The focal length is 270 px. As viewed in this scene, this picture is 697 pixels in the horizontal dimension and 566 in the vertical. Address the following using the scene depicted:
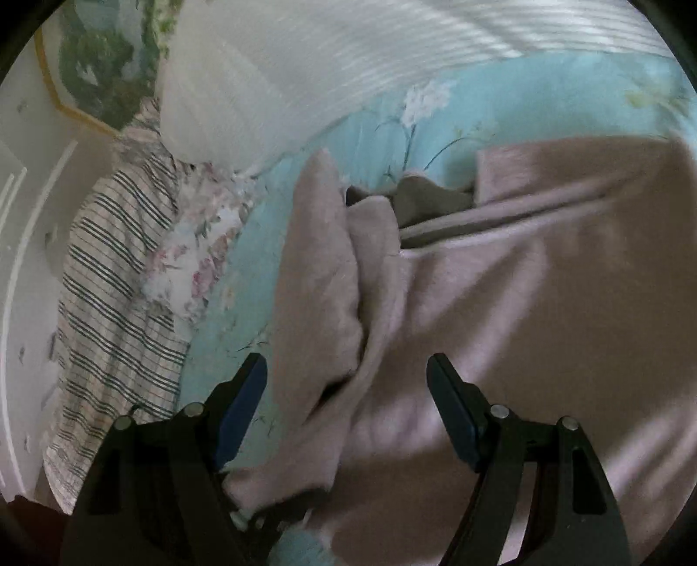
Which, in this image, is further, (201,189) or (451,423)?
(201,189)

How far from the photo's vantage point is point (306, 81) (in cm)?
30.0

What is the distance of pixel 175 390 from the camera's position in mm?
575

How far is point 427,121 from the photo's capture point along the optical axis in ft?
0.771

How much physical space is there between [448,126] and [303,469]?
12.28 inches

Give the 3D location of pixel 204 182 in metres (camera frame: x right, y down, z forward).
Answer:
(-0.421, -0.315, 0.665)

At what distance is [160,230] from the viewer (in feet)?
2.092

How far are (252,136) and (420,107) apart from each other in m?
0.369

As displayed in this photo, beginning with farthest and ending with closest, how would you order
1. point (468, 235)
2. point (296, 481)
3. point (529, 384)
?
point (468, 235) → point (296, 481) → point (529, 384)

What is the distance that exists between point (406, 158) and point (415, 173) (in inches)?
2.78

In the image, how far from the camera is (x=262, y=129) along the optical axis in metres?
0.432

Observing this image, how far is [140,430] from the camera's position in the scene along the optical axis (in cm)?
5.8

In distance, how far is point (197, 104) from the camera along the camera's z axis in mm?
380

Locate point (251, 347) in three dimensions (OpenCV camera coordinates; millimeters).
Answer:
(-141, 86, 370)

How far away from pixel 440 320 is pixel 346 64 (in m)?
0.331

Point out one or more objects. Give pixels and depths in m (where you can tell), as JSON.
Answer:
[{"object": "pink garment", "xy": [500, 304], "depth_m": 0.137}, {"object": "striped cloth", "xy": [109, 283]}, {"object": "floral cloth", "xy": [191, 261], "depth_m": 0.602}]

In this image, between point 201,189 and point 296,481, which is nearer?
point 296,481

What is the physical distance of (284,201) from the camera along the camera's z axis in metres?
0.440
